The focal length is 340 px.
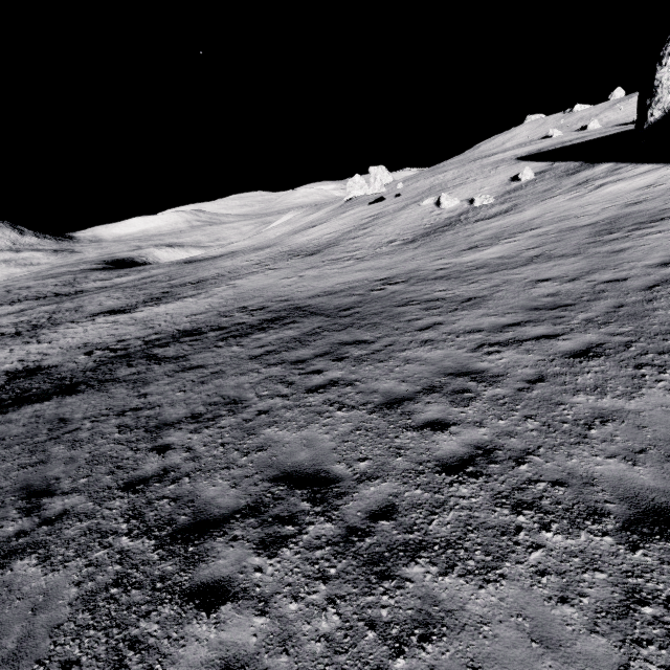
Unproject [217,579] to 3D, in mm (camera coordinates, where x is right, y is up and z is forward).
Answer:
(-1463, -3036, 4160)

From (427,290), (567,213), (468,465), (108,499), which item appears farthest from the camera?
(567,213)

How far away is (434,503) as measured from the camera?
4.49m

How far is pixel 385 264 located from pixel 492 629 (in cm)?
2008

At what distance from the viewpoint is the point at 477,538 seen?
12.8 feet

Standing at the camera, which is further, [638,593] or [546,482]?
[546,482]

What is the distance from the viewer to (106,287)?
66688 mm

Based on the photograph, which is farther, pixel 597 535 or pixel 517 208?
pixel 517 208

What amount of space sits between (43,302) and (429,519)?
75235 millimetres

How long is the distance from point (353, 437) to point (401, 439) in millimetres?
903

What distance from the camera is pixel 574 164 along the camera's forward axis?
27.5 meters

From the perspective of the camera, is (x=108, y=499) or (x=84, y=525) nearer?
(x=84, y=525)

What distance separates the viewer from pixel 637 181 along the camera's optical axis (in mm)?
18766

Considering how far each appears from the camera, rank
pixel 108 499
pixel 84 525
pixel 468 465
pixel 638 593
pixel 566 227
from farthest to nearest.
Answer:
pixel 566 227, pixel 108 499, pixel 84 525, pixel 468 465, pixel 638 593

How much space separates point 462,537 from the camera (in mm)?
3963

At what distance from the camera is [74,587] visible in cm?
446

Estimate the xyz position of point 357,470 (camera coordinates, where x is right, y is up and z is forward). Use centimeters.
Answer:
(36, -218, 539)

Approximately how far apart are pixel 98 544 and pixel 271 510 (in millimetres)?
2695

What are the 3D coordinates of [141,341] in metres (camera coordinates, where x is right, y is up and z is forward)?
(-10.63, -0.37, 18.44)

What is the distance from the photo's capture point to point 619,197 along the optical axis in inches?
694

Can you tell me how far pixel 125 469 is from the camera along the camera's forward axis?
271 inches

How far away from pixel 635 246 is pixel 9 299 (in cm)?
9284

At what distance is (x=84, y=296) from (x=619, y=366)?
208 ft
